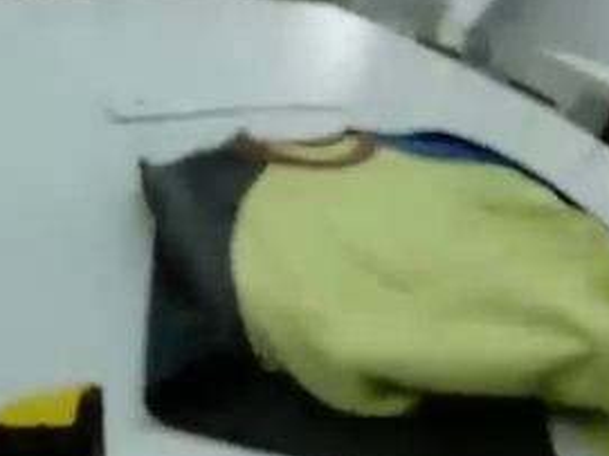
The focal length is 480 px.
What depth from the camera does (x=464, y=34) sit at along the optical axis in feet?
12.118

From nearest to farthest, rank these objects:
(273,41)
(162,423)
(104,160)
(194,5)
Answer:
(162,423) → (104,160) → (273,41) → (194,5)

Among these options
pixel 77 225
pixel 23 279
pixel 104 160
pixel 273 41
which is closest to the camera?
pixel 23 279

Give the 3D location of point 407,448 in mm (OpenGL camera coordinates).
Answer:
(41, -94, -184)

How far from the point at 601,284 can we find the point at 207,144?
31.5cm

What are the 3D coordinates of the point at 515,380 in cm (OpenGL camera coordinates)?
(9.0, -6.8, -18.6)

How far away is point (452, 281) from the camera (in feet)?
0.912

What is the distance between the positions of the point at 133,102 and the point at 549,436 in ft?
1.316

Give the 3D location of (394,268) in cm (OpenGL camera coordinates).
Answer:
(5.3, -2.4, -28.1)

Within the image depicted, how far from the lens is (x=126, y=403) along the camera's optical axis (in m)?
0.176

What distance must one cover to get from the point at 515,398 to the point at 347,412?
0.276 feet

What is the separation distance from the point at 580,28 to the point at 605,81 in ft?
8.267

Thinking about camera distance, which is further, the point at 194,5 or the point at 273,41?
the point at 194,5

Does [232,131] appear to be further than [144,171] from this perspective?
Yes

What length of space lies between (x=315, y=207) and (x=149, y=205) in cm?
11.2

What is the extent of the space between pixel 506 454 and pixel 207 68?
48.2 centimetres

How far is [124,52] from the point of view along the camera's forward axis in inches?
20.00

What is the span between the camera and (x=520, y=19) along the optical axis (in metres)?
4.096

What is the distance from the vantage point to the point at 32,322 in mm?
192

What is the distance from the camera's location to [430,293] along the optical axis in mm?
266

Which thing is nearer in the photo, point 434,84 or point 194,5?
point 434,84

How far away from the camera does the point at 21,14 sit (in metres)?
0.577

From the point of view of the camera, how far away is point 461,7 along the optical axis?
149.06 inches
